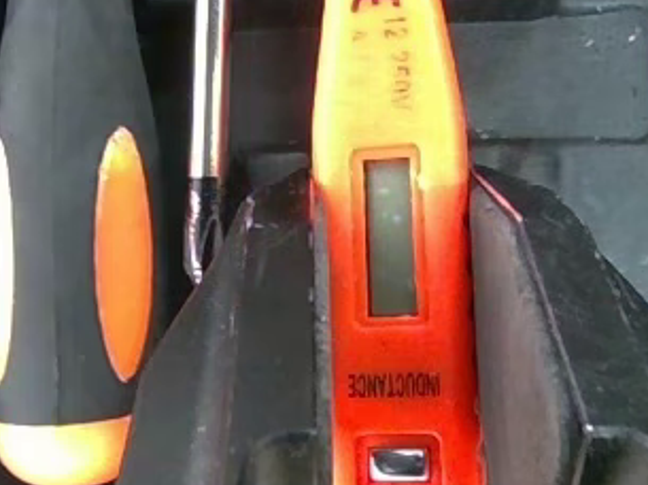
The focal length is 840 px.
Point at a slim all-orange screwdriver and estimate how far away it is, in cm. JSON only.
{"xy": [387, 173], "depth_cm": 8.9}
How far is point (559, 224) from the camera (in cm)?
8.1
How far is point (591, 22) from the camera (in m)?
0.115
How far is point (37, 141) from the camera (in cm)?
10.5
